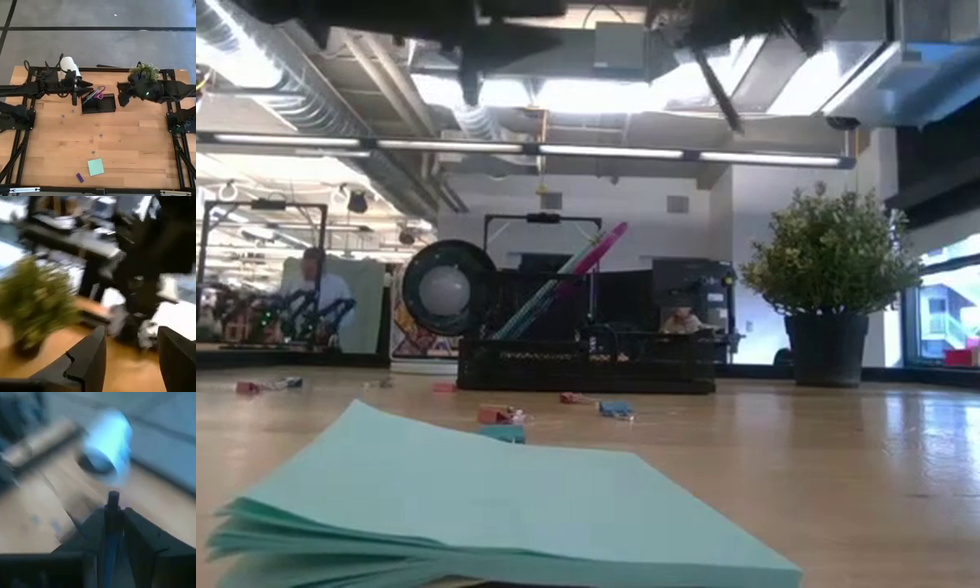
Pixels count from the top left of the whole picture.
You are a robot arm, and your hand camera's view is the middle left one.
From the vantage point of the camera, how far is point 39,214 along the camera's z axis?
3.424 feet

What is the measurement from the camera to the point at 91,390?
0.240 feet

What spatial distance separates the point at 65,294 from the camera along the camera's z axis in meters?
0.433

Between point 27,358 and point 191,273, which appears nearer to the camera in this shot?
point 191,273

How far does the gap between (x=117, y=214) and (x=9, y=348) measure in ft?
1.245

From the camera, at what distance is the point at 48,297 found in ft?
1.322

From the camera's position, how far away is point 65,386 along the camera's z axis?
4.3 cm

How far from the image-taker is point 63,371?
6.1cm

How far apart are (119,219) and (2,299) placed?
250mm

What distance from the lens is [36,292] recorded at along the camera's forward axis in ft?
1.280

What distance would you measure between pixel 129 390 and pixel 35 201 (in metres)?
0.872

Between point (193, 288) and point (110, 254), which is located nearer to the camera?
point (110, 254)

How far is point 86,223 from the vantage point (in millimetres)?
1264

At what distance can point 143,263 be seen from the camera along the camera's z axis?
0.228m

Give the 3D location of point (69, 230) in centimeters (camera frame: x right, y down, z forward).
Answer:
(-12.8, -29.0, 101.6)

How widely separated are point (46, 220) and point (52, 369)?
1.028 meters

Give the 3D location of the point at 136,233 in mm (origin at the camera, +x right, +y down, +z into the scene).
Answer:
(45, -70, 256)

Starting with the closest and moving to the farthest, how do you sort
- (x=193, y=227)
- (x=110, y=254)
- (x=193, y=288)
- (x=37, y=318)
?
(x=193, y=227)
(x=37, y=318)
(x=110, y=254)
(x=193, y=288)

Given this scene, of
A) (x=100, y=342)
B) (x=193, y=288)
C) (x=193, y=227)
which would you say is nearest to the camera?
(x=100, y=342)

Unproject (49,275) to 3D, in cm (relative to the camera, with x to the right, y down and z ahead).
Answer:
(-9.0, -3.5, 41.8)

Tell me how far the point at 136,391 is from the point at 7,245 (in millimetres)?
3399

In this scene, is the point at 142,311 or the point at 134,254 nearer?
the point at 134,254

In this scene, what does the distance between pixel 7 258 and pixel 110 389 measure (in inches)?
115.56
